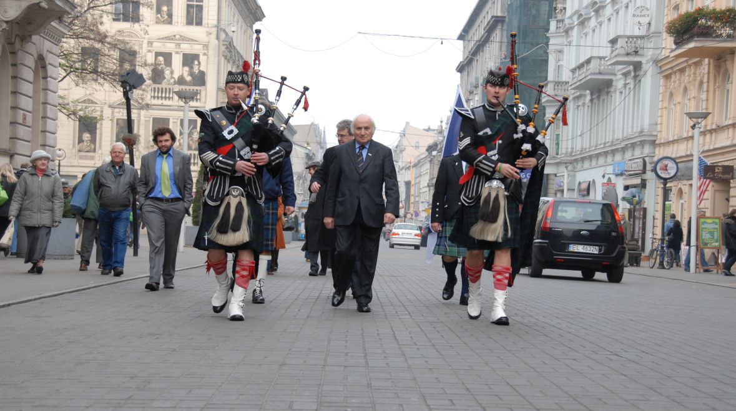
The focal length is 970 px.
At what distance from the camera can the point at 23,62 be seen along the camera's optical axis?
75.8ft

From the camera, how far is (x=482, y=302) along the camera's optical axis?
11.5m

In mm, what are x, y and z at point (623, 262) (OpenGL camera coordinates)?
(5024, -1118, -19016)

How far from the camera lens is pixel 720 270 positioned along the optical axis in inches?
1079

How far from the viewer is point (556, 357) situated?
669 centimetres

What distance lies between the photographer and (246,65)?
8945 millimetres

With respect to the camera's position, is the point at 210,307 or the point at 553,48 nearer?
the point at 210,307

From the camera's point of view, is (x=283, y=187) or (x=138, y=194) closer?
(x=283, y=187)

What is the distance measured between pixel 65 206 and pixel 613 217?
11.0 m

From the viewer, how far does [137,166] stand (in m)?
54.5

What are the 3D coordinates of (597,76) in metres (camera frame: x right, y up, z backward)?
(11.23, 6.31, -47.22)

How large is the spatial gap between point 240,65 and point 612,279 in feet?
178

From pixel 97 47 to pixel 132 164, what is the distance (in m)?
18.6

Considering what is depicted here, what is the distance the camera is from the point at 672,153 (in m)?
38.1

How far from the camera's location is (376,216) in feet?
31.3

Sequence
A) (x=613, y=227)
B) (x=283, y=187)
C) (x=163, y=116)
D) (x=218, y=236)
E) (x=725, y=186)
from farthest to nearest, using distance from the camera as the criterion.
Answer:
(x=163, y=116) > (x=725, y=186) > (x=613, y=227) > (x=283, y=187) > (x=218, y=236)

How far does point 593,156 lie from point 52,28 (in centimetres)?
3178

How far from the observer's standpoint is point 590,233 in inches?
754

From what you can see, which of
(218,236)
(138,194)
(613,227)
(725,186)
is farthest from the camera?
(725,186)

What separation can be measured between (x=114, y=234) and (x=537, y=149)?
7.17m

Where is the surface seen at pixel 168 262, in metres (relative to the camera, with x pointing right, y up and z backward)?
(-2.47, -0.71, -11.95)

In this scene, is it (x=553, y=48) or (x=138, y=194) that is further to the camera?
(x=553, y=48)

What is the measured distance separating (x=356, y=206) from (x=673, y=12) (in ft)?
109
